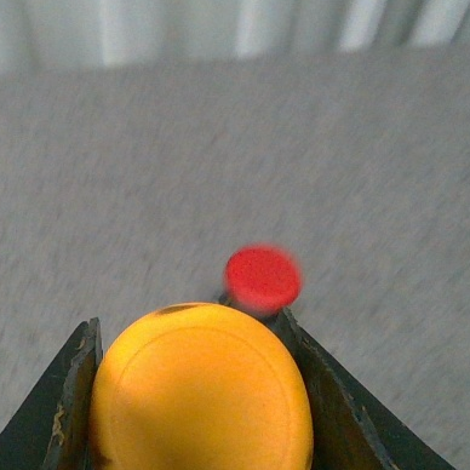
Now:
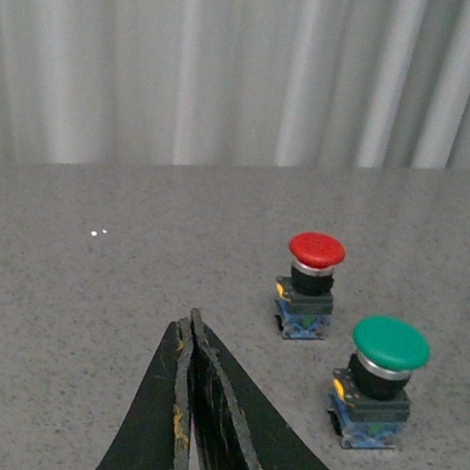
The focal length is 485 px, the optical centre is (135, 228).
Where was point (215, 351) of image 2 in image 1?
on the gripper
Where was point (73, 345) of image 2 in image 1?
out of view
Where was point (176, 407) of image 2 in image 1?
on the gripper
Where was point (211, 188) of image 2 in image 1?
[151, 102]
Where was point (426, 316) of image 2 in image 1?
[404, 306]
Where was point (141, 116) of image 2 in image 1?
[54, 3]
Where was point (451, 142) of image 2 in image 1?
[463, 8]
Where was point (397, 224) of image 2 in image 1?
[382, 148]
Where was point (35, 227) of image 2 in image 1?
out of view
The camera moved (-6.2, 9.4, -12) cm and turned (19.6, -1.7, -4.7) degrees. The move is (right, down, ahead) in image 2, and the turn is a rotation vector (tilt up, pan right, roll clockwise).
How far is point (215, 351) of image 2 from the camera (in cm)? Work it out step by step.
Match in image 1: it moves with the camera, so can't triangulate
Estimated depth ≈ 8.7 cm
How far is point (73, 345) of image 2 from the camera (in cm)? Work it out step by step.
Match in image 1: out of view, so can't triangulate
Estimated depth ≈ 36.0 cm
